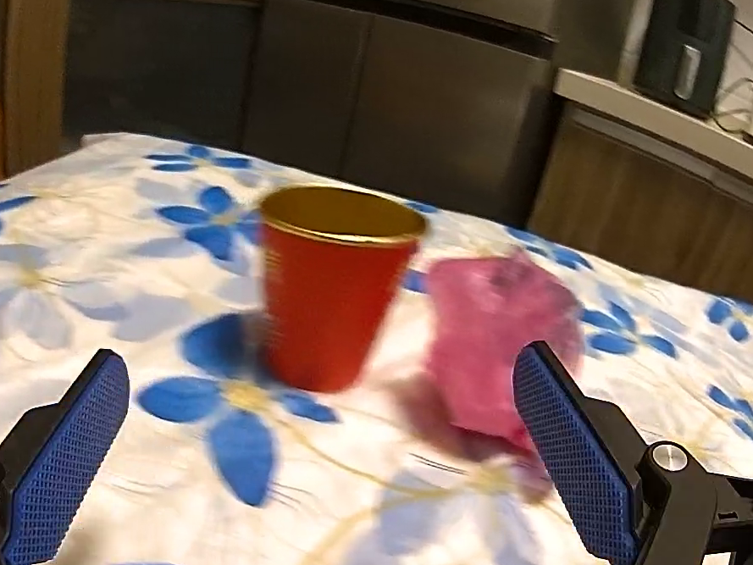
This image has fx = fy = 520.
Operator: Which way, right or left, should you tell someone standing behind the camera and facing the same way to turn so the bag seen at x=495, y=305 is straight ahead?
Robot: right
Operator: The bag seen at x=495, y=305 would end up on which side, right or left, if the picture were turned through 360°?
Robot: right
